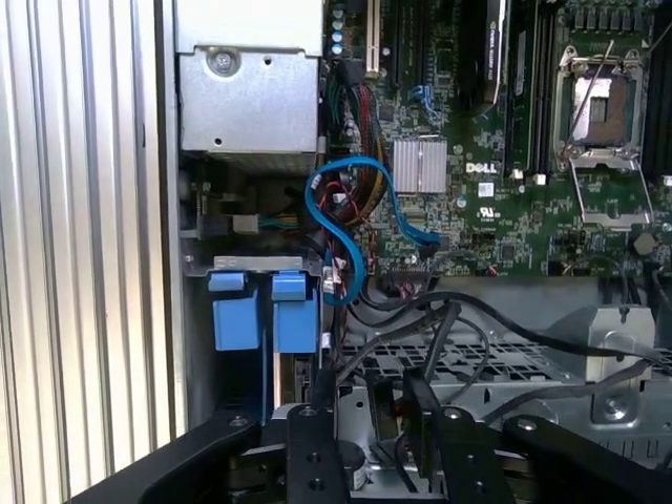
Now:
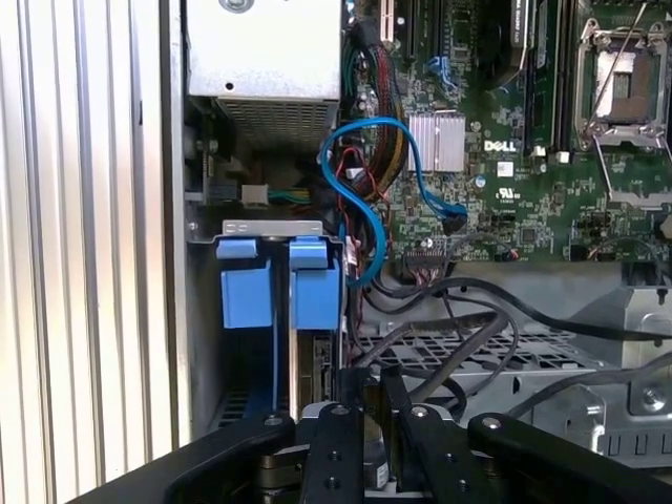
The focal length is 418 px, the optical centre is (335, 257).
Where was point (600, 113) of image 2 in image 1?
[576, 137]
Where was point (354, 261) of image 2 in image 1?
[339, 281]
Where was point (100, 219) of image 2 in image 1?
[107, 237]
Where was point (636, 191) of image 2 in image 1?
[611, 210]
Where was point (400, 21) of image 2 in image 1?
[385, 52]
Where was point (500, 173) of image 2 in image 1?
[481, 194]
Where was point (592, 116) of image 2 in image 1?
[569, 138]
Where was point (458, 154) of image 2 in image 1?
[440, 176]
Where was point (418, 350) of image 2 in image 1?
[401, 360]
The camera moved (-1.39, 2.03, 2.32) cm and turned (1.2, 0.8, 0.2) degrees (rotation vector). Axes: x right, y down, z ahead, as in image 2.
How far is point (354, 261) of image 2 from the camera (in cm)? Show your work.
In image 1: (339, 281)
Lens distortion: small
Corrected for the turn = (339, 281) rotated by (-1.2, -0.8, -0.2) degrees = (333, 290)
Shift in y = 290 − 261 = 29 px
Pixels from centre = 290 − 257 = 33 px
Depth = (focal length × move down − pixels from centre × move ahead) ÷ shift = (418 × 2.03 − 33 × 2.32) ÷ 29 = (848.54 − 76.56) ÷ 29 = 771.98 ÷ 29 = 26.6 cm
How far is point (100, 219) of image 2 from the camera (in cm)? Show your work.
In image 1: (107, 237)
Lens distortion: small
Corrected for the turn = (107, 237) rotated by (-1.2, -0.8, -0.2) degrees = (99, 246)
Shift in y = 246 − 219 = 27 px
Pixels from centre = 246 − 257 = -11 px
Depth = (focal length × move down − pixels from centre × move ahead) ÷ shift = (418 × 2.03 − (-11) × 2.32) ÷ 27 = (848.54 − (-25.52)) ÷ 27 = 874.06 ÷ 27 = 32.4 cm
